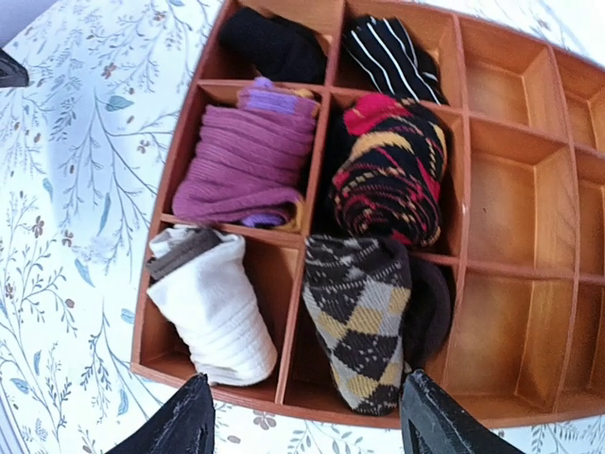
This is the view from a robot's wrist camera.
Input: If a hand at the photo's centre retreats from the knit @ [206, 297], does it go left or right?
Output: Right
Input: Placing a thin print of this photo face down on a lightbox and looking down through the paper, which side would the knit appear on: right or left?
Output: Right
